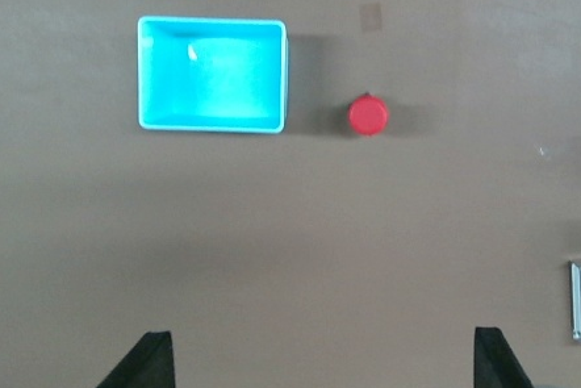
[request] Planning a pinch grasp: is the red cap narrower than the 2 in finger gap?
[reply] Yes
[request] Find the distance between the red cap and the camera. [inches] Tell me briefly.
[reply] About 19.7 in from the camera.
